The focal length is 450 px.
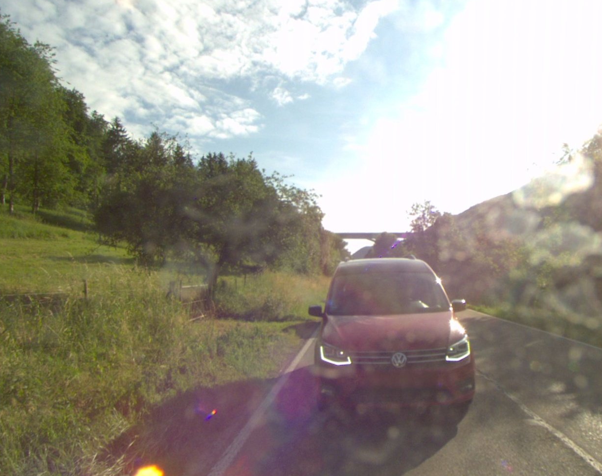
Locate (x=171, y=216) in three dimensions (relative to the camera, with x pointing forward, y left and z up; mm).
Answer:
(19848, 5292, 783)

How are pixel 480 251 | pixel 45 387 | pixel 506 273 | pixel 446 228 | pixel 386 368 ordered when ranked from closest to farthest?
pixel 386 368
pixel 45 387
pixel 506 273
pixel 480 251
pixel 446 228

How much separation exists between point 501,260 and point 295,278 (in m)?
16.6

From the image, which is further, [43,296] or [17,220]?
[17,220]

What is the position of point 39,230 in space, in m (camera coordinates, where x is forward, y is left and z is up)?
(38.56, 20.38, 0.37)

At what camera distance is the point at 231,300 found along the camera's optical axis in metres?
19.0

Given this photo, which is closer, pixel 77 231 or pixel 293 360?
pixel 293 360

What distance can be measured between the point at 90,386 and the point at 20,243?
31851 mm

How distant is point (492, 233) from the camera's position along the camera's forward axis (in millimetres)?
30339

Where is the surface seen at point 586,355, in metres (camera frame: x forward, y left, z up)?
(7.78, -5.51, -2.25)

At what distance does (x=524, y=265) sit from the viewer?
2549cm

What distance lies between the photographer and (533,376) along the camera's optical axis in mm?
6346

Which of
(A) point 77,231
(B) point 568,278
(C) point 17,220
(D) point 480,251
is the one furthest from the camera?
(A) point 77,231

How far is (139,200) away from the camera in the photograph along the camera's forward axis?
19.8m

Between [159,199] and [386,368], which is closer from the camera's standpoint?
[386,368]

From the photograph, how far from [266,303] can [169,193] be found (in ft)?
19.2

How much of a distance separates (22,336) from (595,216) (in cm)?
1592

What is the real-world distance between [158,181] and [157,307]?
31.1 feet

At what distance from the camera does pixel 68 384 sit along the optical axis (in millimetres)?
5931

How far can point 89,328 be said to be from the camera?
7638mm

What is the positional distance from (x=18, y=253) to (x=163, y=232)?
574 inches

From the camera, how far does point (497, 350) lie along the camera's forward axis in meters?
8.76

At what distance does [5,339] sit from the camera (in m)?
6.52
